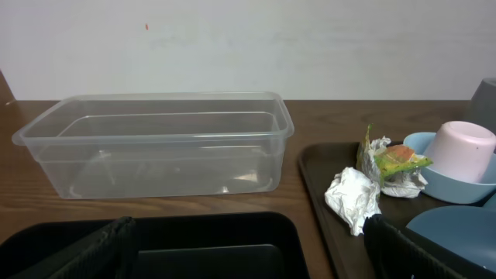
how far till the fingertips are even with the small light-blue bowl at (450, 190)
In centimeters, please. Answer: 17.4 cm
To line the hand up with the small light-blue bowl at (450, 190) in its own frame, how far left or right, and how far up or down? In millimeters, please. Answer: 243 mm to the right, then 115 mm down
